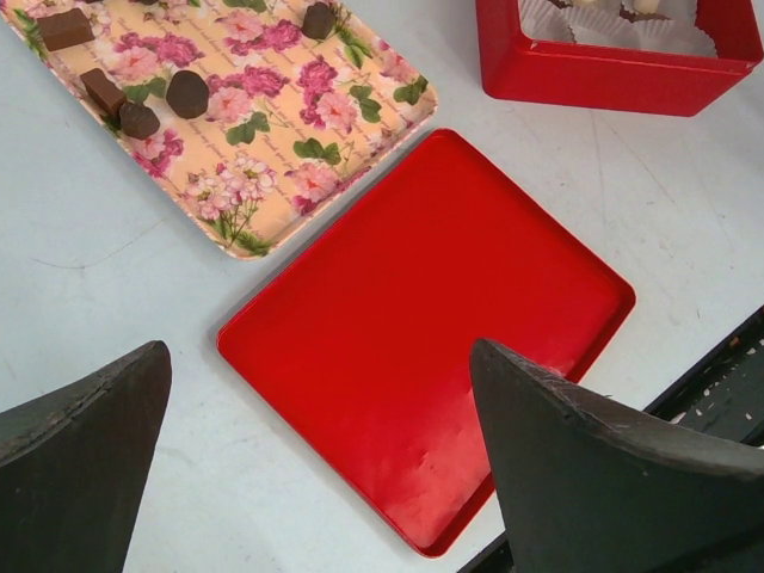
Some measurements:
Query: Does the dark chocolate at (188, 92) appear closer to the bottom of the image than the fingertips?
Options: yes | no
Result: no
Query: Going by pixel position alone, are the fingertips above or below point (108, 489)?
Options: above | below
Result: above
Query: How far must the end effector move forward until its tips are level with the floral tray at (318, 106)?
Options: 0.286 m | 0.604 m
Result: 0.286 m
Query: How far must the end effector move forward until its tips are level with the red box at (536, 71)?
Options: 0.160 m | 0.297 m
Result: 0.297 m
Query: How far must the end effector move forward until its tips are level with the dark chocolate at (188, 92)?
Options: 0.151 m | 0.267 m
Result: 0.267 m
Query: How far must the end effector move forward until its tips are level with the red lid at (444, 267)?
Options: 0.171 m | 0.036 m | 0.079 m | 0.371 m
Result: 0.171 m
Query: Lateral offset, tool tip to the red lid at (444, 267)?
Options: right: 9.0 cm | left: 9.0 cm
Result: right: 9.0 cm
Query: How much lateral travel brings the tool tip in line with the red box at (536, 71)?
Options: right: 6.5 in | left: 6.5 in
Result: right: 6.5 in
